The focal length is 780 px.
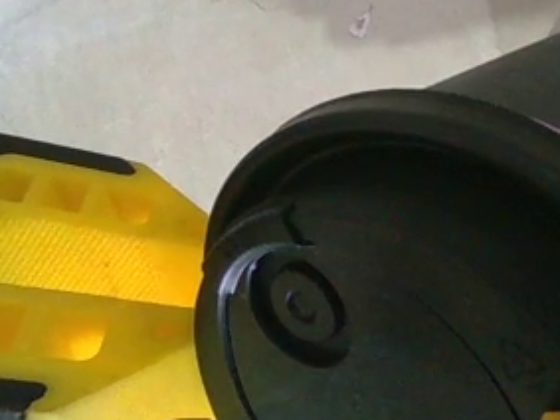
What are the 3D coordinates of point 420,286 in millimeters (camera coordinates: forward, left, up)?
(96, -17, -9)

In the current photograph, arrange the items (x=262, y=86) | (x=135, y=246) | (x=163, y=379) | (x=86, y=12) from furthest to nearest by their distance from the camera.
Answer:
(x=86, y=12) → (x=262, y=86) → (x=135, y=246) → (x=163, y=379)

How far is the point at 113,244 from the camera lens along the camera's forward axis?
15.7 cm

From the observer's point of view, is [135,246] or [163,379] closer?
[163,379]

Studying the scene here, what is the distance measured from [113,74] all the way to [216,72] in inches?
2.22

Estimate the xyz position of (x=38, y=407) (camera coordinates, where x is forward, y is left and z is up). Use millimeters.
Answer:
(119, 35, -28)

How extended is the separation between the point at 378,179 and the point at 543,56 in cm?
6.0

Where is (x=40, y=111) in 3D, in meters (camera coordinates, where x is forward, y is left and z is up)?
(0.356, 0.105, 0.044)

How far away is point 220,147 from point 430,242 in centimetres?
20.4

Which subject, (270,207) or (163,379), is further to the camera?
(163,379)

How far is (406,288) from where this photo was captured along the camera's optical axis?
9.7 centimetres

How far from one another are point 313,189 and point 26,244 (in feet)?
0.241

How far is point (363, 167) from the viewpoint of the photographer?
106 mm

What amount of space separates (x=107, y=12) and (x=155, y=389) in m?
0.205

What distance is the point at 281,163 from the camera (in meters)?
0.115

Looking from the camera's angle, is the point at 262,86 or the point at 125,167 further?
the point at 262,86

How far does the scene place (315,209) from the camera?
4.09 inches

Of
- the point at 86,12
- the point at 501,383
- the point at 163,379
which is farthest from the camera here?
the point at 86,12

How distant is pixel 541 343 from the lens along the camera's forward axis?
89 millimetres

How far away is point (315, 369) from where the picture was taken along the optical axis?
113mm

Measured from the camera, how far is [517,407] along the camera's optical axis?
94 millimetres

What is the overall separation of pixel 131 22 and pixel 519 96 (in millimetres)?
205

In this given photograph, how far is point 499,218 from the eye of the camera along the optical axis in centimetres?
9.5
